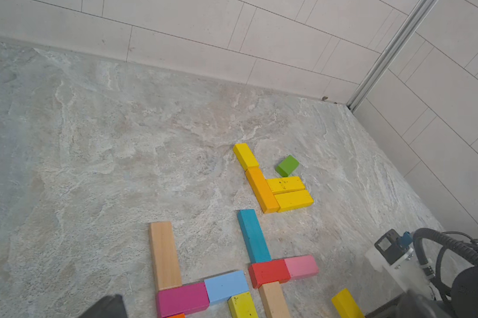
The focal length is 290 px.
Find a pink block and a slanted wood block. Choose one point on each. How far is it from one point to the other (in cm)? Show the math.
Pink block: at (186, 299), depth ~ 35.1 cm
Slanted wood block: at (163, 248), depth ~ 37.9 cm
Gap in the image plane ~ 6.0 cm
Depth gap = 37.9 - 35.1 = 2.8 cm
Straight-line distance = sqrt(gap in the image plane**2 + depth gap**2) = sqrt(6.0**2 + 2.8**2) = 6.6 cm
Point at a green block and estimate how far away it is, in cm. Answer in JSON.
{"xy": [289, 164], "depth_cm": 63.7}
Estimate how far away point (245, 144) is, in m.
0.61
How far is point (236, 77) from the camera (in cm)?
83.2
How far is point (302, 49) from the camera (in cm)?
85.7
